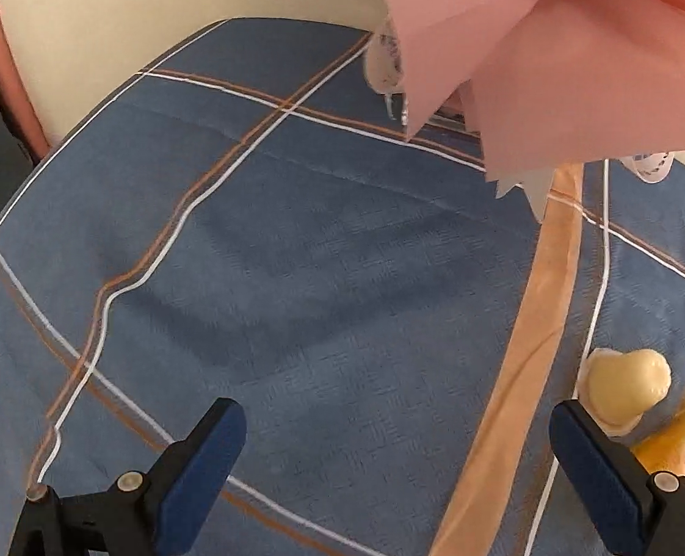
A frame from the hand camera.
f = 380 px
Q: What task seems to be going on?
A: Possibly picking up objects from a cloth-covered surface
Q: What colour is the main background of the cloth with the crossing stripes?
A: Blue
Q: What's the range from the camera to the spot at column 580, row 18? Use millimeters. Reply in plain English.
A: The spot at column 580, row 18 sits 101 millimetres from the camera.
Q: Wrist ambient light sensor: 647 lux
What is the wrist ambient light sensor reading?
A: The wrist ambient light sensor reads 647 lux.
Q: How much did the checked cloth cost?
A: Can't tell from the photo
Q: how far away is the surface at column 655, row 229 from the camera in this shot
Use millimeters. Reply in plain English.
A: The camera depth at the surface at column 655, row 229 is 207 millimetres.
